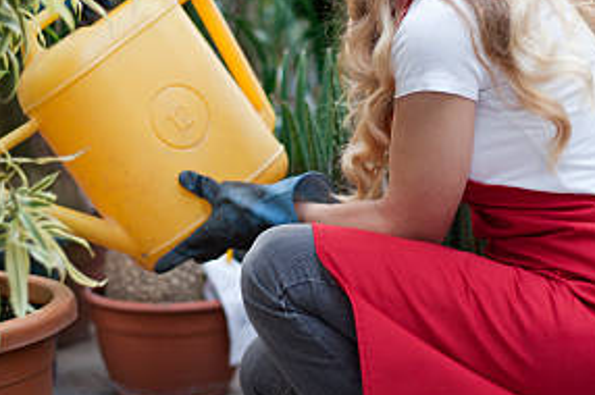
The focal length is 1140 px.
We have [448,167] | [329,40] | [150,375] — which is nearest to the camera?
[448,167]

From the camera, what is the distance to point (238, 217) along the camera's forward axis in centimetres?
137

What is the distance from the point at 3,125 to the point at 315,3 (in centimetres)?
96

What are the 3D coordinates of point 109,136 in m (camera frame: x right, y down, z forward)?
(-0.22, -0.07, 1.32)

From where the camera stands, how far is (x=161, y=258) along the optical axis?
1396 millimetres

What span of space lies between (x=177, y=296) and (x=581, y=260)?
1.12 meters

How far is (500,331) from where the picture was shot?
1.31m

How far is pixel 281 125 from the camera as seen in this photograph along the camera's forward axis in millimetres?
2140

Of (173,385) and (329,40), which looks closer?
(173,385)

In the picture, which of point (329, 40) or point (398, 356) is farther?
point (329, 40)

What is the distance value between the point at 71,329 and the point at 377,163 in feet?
4.65

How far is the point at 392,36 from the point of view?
4.40 ft

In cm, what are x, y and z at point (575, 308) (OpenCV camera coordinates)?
(32, 13, 131)

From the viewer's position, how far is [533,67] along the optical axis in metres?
1.28

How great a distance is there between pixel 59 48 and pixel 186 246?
288 millimetres

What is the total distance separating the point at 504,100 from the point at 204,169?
1.20ft

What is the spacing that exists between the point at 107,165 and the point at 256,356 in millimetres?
415

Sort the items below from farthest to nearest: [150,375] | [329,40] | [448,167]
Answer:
[329,40] → [150,375] → [448,167]

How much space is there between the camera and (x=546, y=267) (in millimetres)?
1369

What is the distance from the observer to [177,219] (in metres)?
1.37

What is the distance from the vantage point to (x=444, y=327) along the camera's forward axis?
1321mm

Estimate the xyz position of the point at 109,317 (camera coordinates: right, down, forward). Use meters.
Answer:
(-0.37, 0.24, 2.27)
